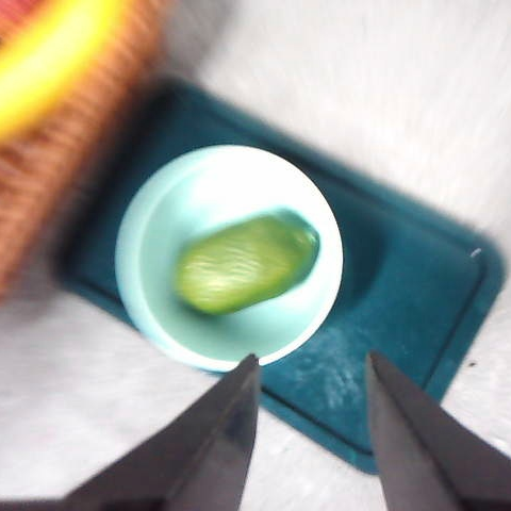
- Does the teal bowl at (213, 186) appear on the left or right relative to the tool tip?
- left
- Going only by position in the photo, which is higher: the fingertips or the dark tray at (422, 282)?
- the dark tray at (422, 282)
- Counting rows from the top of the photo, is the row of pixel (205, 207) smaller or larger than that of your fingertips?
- smaller
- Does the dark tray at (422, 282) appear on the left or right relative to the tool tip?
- right
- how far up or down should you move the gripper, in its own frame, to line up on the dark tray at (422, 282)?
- down 5.4 cm
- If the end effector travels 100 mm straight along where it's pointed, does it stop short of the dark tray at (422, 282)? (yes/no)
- yes
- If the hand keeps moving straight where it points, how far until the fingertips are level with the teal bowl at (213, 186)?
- 17.8 cm
